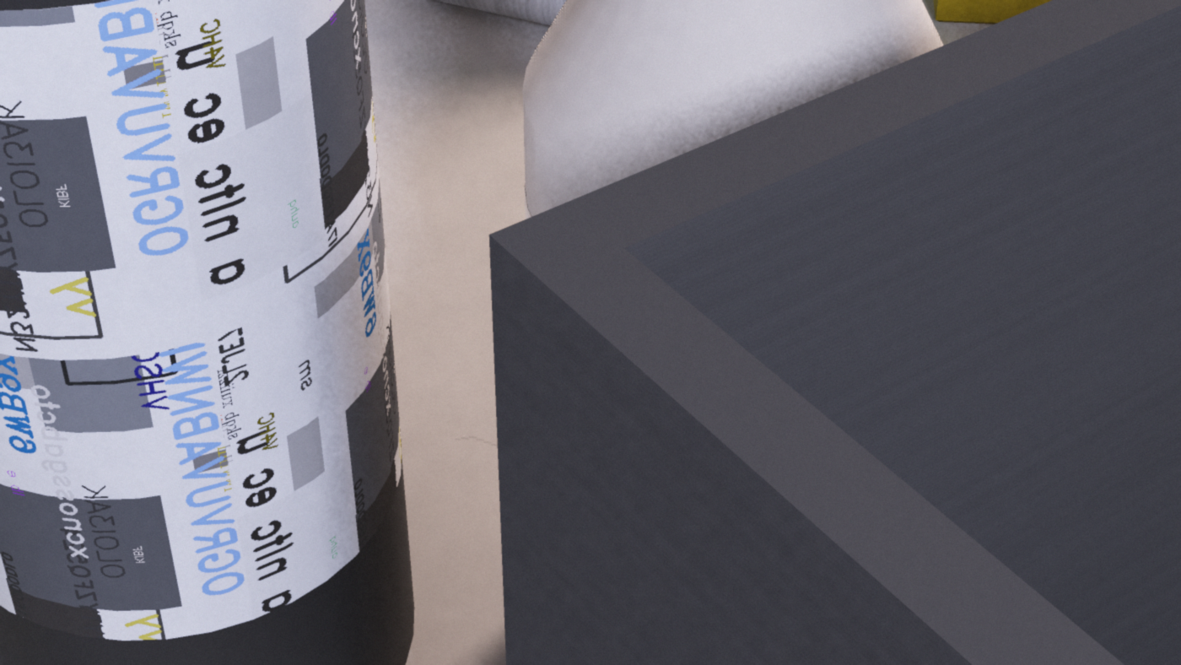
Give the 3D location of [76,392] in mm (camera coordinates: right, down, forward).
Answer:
(-70, 8, 265)

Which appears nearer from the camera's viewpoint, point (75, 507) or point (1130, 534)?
point (1130, 534)

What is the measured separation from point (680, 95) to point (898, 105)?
7.6cm

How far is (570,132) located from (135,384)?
2.70 inches

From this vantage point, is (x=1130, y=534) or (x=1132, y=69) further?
(x=1130, y=534)

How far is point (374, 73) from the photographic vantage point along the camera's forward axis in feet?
1.628

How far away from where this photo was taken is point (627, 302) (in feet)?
0.503

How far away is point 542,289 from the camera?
6.13 inches

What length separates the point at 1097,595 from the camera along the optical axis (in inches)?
9.89

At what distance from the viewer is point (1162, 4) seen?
189mm

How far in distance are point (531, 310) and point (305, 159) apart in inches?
4.29

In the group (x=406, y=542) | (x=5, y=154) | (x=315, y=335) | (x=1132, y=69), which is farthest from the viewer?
(x=406, y=542)

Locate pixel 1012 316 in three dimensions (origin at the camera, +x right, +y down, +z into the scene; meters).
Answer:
(0.044, -0.002, 0.201)

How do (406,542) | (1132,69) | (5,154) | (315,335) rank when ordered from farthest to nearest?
(406,542)
(315,335)
(5,154)
(1132,69)

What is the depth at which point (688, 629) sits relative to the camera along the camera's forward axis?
15.7 cm

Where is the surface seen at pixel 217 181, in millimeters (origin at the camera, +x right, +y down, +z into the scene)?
(-48, -20, 250)

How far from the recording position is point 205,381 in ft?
0.881

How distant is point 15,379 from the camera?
264mm

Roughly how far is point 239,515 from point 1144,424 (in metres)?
0.131

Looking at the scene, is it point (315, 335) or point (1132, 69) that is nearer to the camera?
point (1132, 69)

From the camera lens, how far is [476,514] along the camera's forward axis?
0.374 meters

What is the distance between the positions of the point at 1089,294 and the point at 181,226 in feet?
0.379

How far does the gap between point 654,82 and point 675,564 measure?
4.24 inches
